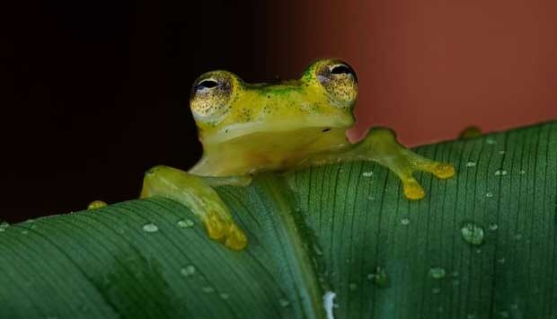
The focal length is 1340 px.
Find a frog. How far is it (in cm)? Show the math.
Pixel: (277, 139)
Edge pixels: (145, 174), (449, 163)
Apparent size = sqrt((449 - 145)**2 + (174 - 163)**2) = 304 px
True size ~ 1.7 cm
Depth = focal length * true size / apparent size = 1340 * 1.7 / 304 = 7.5 cm
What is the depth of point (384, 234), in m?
0.06
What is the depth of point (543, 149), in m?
0.06
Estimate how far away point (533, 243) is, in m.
0.06
